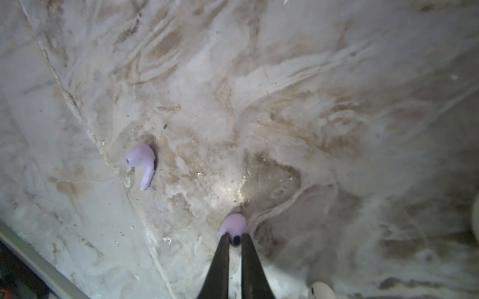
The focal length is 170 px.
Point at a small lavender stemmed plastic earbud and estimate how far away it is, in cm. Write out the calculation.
Position in the image: (140, 157)
Endpoints: (135, 147), (151, 180)
Span in pixels = √((151 − 135)² + (180 − 147)²) = 37 px
Actual span ≈ 2.5 cm
Depth = focal length × actual span / span in pixels = 170 × 2.5 / 37 = 11.5 cm
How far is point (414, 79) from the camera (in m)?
0.071
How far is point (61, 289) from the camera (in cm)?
18.3
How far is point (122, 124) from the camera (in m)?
0.125
